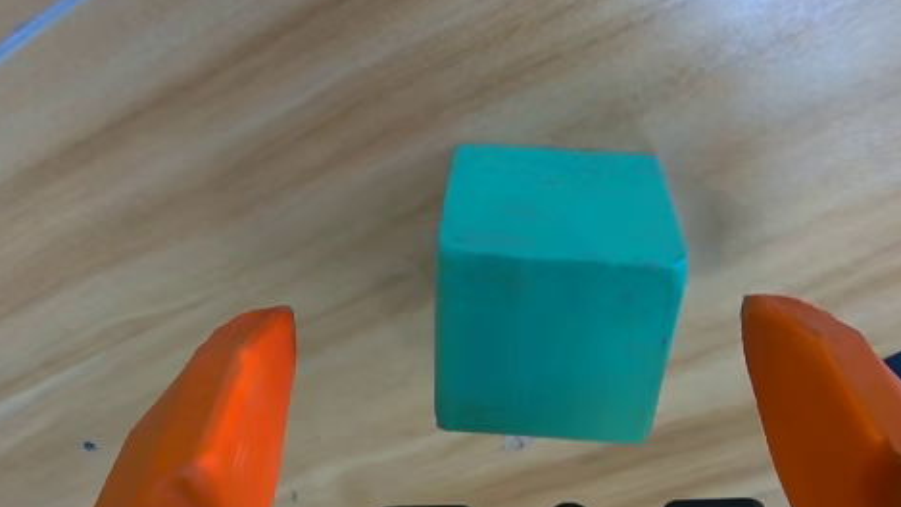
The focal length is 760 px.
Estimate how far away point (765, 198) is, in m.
0.15
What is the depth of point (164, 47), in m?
0.14
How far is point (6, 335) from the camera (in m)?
0.19
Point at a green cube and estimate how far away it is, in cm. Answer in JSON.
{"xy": [554, 292], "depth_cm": 12.1}
